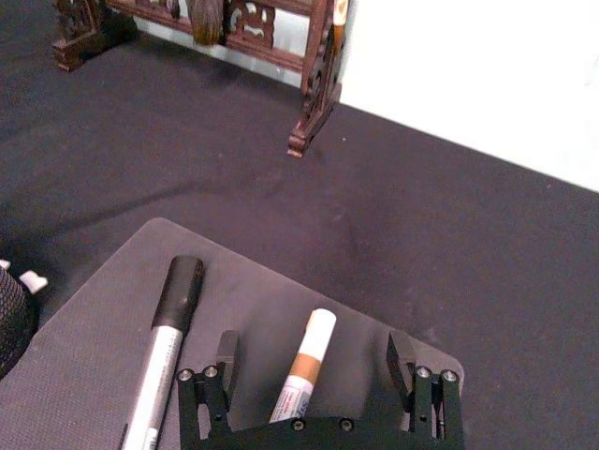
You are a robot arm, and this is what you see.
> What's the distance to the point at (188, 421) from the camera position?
Around 13.0 centimetres.
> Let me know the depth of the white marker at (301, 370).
Around 19.5 centimetres.
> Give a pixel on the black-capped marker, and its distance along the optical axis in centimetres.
(164, 348), 19.4 centimetres
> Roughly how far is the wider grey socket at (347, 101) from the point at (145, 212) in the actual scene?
I don't see any wider grey socket in this image.
